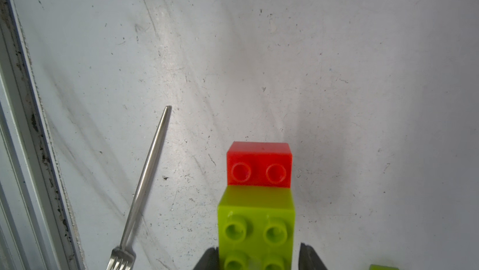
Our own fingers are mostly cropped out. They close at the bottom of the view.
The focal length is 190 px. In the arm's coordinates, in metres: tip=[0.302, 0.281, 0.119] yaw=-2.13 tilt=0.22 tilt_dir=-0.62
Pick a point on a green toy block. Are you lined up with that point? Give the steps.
Green toy block: at (255, 210)
Going straight down, the gripper lands at: (259, 258)
Gap right in the picture: about -0.002 m
Gap up in the picture: about 0.030 m
Picture right, in the arm's axes = (cos(yaw), sin(yaw)) = (cos(-2.13), sin(-2.13)) = (-0.531, -0.848)
Picture up, in the arm's axes = (-sin(yaw), cos(yaw)) = (0.848, -0.531)
Move = gap right * picture right + gap up * picture up = -0.002 * (-0.531, -0.848) + 0.030 * (0.848, -0.531) = (0.027, -0.014) m
New position = tip + move = (0.302, 0.281) + (0.027, -0.014) = (0.329, 0.267) m
Distance to move = sqrt(0.027^2 + (-0.014)^2) = 0.030 m
Lined up (within 0.02 m)? 0.030 >= 0.02, so no
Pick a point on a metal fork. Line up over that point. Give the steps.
Metal fork: at (121, 259)
Going straight down, the gripper lands at: (259, 258)
Gap right in the picture: about -0.161 m
Gap up in the picture: about -0.105 m
Picture right, in the arm's axes = (cos(yaw), sin(yaw)) = (cos(-2.13), sin(-2.13)) = (-0.531, -0.848)
Picture up, in the arm's axes = (-sin(yaw), cos(yaw)) = (0.848, -0.531)
Move = gap right * picture right + gap up * picture up = -0.161 * (-0.531, -0.848) + (-0.105) * (0.848, -0.531) = (-0.004, 0.192) m
New position = tip + move = (0.302, 0.281) + (-0.004, 0.192) = (0.298, 0.473) m
Distance to move = sqrt((-0.004)^2 + 0.192^2) = 0.192 m
Lined up to begin with (within 0.02 m)? 0.192 >= 0.02, so no
